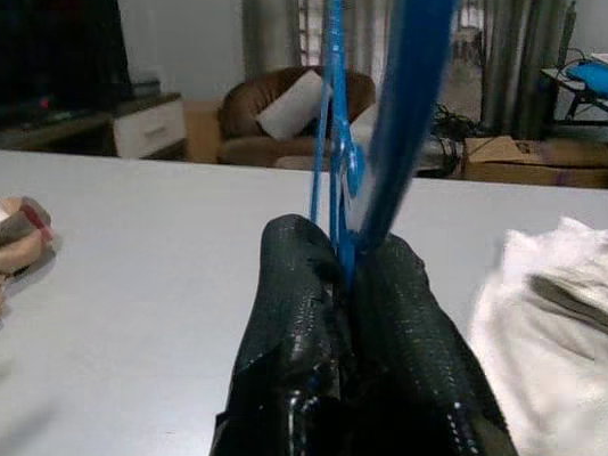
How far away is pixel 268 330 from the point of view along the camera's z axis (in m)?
0.064

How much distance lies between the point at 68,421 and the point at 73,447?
2.4cm

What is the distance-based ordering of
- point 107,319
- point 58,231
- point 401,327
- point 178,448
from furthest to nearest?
point 58,231
point 107,319
point 178,448
point 401,327

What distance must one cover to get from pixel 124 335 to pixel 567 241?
45.9cm

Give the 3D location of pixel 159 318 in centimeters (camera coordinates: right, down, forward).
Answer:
(-12.9, 8.0, 41.8)

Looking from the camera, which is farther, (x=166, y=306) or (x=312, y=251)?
(x=166, y=306)

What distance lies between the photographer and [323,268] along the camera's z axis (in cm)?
7.6

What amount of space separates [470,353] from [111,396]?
1.081ft

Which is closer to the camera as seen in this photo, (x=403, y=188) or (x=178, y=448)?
(x=403, y=188)

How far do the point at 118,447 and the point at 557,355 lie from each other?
0.307 metres

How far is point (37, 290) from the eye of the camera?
465mm

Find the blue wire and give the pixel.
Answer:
[396, 74]

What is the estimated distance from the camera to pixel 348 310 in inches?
2.87

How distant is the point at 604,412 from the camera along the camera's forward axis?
278 millimetres

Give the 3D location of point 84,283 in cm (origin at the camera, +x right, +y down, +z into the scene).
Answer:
(-22.4, 5.6, 47.6)

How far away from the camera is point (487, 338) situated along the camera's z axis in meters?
0.377

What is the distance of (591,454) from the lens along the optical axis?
0.829 ft

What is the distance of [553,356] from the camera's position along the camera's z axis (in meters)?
0.343
